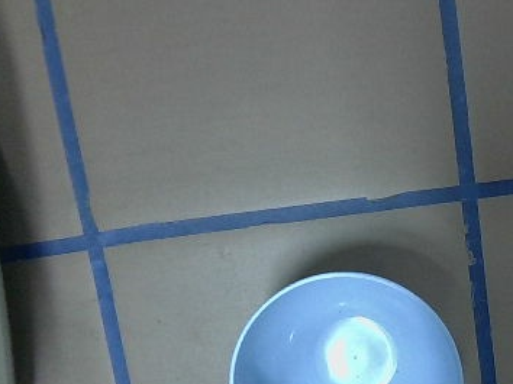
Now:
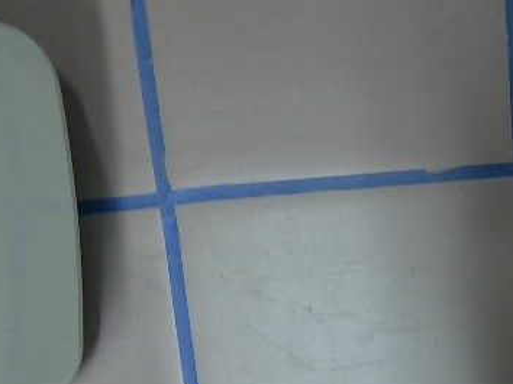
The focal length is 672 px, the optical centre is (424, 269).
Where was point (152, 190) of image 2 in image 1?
[78, 233]
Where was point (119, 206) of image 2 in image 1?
[44, 251]
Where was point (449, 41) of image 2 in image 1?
[384, 59]
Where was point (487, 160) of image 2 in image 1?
[432, 185]
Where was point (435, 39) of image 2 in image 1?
[368, 59]
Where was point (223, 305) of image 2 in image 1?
[161, 350]
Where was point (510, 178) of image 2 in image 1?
[457, 203]
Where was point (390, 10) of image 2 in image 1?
[318, 30]
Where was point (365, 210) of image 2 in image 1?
[305, 244]
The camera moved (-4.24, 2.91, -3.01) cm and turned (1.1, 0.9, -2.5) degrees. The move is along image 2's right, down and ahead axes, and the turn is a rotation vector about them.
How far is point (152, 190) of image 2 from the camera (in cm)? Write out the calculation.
Same point in image 1: (78, 233)
Lens distortion: small
Corrected for the turn = (78, 233) rotated by (-1.1, -0.9, 2.5) degrees = (67, 230)
Disparity in x = 67 - 152 = -85 px
Pixels from centre = 67 - 424 = -357 px
Depth = (focal length * move right - pixels from centre * move ahead) / disparity = (672 * (-4.24) - (-357) * (-3.01)) / (-85) = (-2849.28 - 1074.57) / (-85) = -3923.85 / (-85) = 46.2 cm
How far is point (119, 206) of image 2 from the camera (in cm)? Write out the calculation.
Same point in image 1: (44, 251)
Lens distortion: small
Corrected for the turn = (44, 251) rotated by (-1.1, -0.9, 2.5) degrees = (31, 247)
Disparity in x = 31 - 119 = -88 px
Pixels from centre = 31 - 424 = -393 px
Depth = (focal length * move right - pixels from centre * move ahead) / disparity = (672 * (-4.24) - (-393) * (-3.01)) / (-88) = (-2849.28 - 1182.93) / (-88) = -4032.21 / (-88) = 45.8 cm
